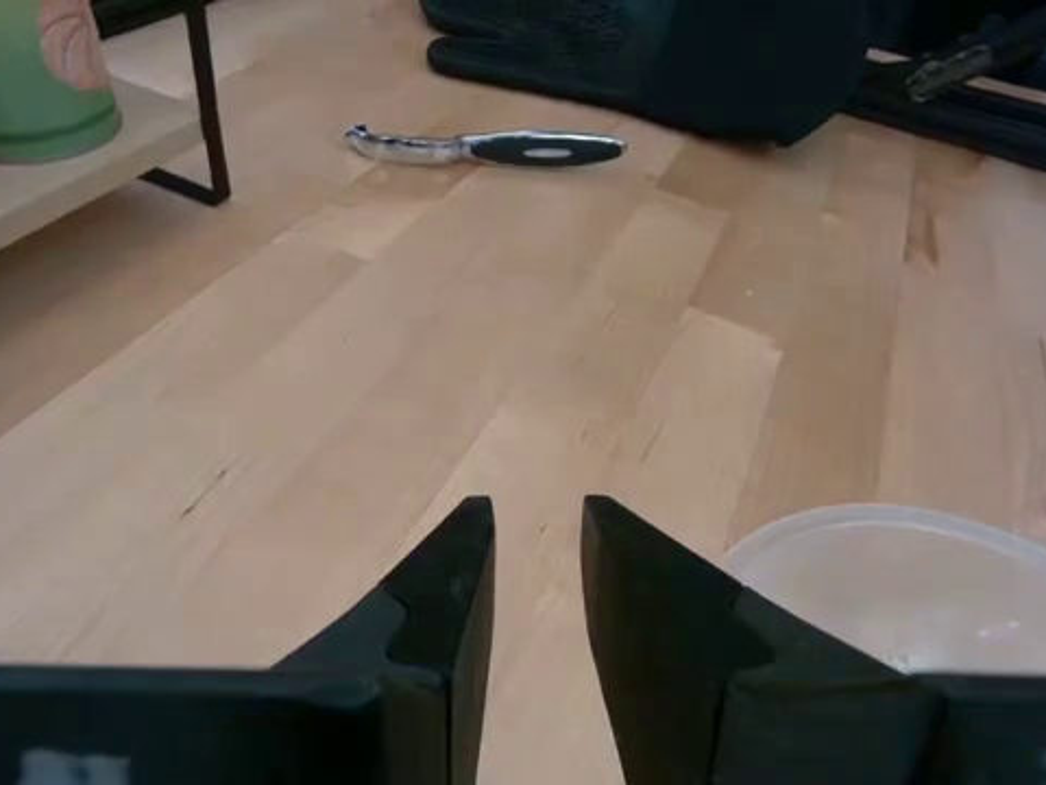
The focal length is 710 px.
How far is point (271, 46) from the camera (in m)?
0.501
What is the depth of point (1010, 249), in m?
0.408
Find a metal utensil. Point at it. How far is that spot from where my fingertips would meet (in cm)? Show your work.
Where the fingertips would meet: at (533, 524), depth ≈ 11.0 cm
Metal utensil: at (521, 149), depth ≈ 40.3 cm
Forward = object depth − fingertip depth = 40.3 − 11.0 = 29.3 cm
Right of the fingertips ≈ 2.1 cm
Down from the fingertips ≈ -16.3 cm
Distance = √(forward² + right² + down²) = √(29.3² + 2.1² + (-16.3)²) = 33.6 cm
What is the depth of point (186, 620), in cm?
20.1
